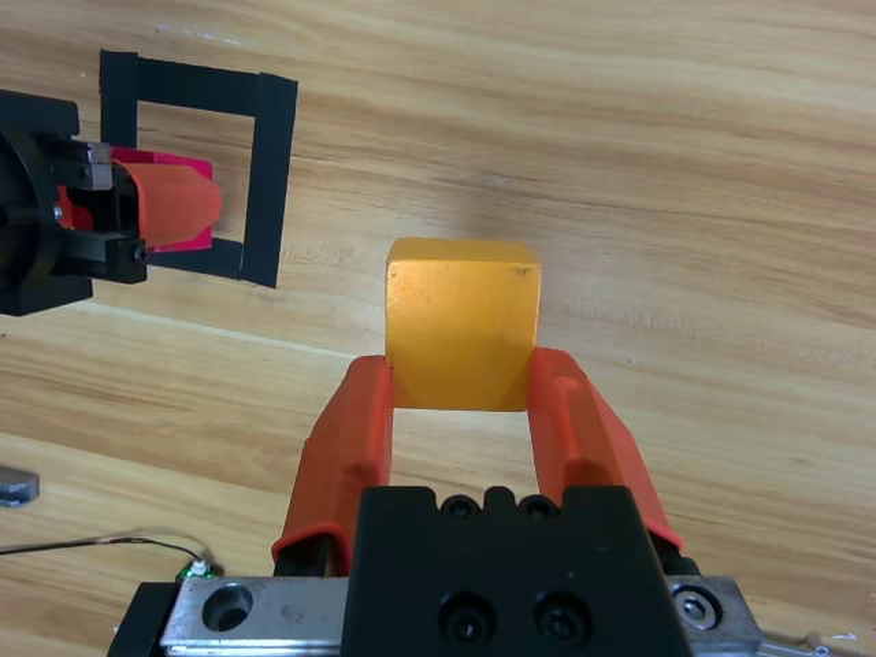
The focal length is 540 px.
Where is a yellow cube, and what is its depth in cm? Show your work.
Position in the image: (460, 294)
Opposite edges: (458, 408), (465, 239)
Apparent span = √((465 − 458)² + (408 − 239)²) = 169 px
Physical span ≈ 4.8 cm
Distance = focal length × physical span / apparent span = 540 × 4.8 / 169 = 15.3 cm
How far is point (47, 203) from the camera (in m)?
0.158
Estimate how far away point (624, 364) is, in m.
0.270
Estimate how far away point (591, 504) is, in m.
0.081
